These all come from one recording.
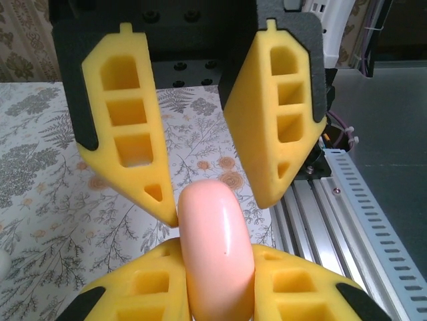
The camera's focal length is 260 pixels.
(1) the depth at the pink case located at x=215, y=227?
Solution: 71 mm
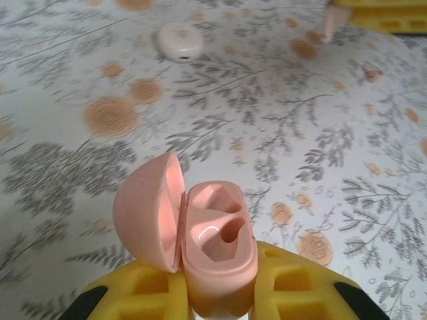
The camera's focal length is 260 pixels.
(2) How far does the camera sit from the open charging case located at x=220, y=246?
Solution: 73 mm
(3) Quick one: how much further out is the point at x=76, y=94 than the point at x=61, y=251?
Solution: 58 mm
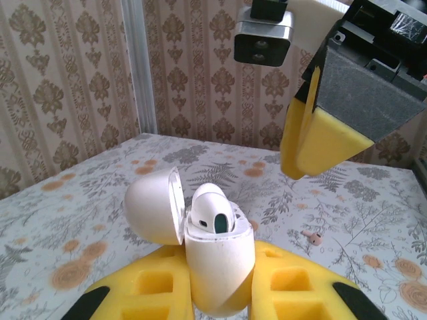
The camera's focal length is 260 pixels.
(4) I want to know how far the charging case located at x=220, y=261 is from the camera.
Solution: 67 mm
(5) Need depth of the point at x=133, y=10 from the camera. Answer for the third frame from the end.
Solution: 81 mm
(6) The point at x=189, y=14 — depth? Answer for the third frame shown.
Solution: 665 mm
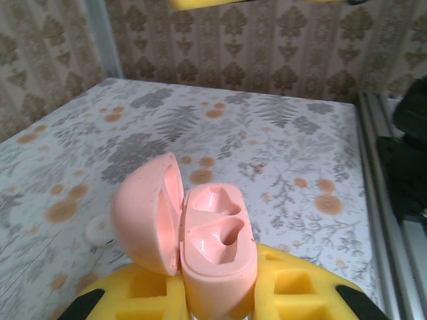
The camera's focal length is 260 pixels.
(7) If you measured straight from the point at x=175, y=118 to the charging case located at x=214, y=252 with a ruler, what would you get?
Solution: 555 mm
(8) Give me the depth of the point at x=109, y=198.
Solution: 415 mm
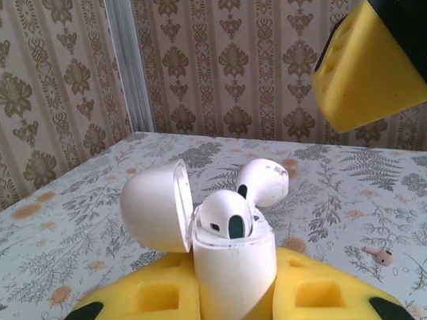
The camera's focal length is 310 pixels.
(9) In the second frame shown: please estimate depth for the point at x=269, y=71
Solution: 299 mm
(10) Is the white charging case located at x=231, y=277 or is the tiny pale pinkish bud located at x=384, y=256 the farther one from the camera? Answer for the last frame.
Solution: the tiny pale pinkish bud
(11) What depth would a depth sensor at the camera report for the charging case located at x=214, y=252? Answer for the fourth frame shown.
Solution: 71 mm
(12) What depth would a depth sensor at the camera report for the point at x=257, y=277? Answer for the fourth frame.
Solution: 67 mm
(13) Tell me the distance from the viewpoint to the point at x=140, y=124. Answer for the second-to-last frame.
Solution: 590 mm
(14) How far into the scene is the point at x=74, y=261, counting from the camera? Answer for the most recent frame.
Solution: 377 mm
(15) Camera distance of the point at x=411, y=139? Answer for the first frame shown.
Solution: 475 mm
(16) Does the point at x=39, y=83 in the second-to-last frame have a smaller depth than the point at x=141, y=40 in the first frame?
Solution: no
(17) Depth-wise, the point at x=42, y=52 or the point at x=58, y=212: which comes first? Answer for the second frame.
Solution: the point at x=58, y=212
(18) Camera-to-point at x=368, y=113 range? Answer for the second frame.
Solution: 309 mm
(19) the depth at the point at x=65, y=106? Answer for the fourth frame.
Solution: 681 mm
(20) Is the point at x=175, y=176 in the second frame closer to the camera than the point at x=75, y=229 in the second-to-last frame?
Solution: yes
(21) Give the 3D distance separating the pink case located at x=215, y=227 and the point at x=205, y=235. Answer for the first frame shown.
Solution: 3 mm
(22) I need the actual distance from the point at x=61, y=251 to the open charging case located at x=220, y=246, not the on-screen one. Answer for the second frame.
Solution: 135 mm
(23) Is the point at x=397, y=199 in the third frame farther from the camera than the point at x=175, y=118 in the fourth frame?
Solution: no
